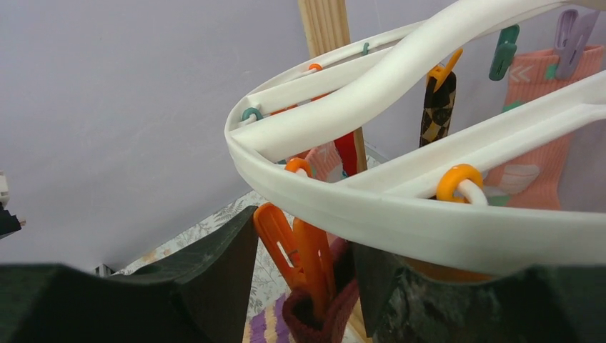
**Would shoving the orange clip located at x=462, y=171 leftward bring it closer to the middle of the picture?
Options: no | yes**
yes

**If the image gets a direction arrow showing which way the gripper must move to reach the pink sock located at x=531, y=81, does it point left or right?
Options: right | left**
right

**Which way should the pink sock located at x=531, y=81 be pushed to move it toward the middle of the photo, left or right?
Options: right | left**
left

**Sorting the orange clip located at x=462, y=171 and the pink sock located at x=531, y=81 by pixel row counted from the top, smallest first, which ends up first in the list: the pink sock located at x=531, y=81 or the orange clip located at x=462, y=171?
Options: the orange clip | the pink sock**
the pink sock

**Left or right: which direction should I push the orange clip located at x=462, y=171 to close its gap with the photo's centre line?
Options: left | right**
left

